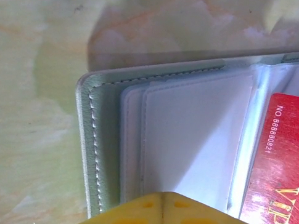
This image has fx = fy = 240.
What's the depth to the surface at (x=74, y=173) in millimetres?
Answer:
81
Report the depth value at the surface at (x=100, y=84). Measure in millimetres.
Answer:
72
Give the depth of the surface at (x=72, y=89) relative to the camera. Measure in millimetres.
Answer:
71
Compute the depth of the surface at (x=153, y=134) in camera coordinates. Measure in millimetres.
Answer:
81
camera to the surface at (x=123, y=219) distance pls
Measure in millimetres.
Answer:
71
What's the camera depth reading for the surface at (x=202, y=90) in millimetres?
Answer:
87
